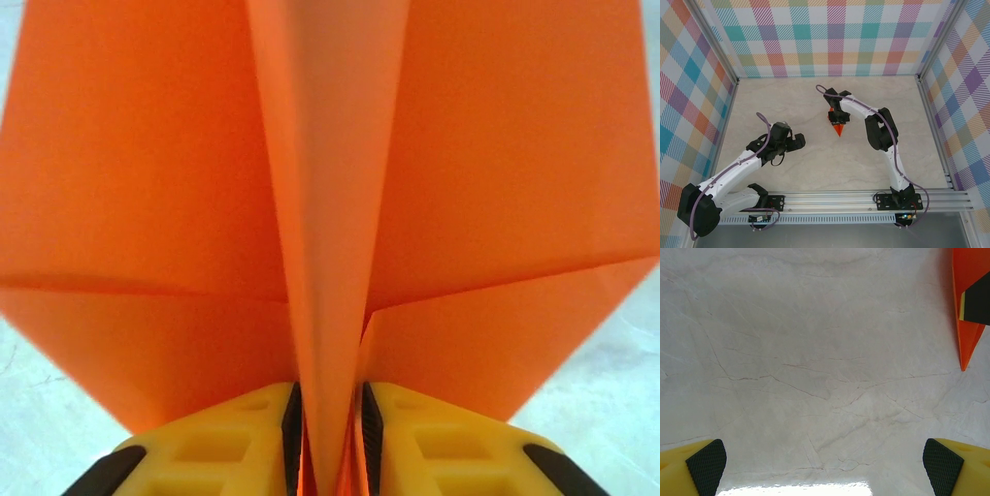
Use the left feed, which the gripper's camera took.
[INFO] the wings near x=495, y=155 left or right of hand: Right.
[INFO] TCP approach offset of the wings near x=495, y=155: 0.4 inches.
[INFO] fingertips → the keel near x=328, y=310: 1.1 inches.
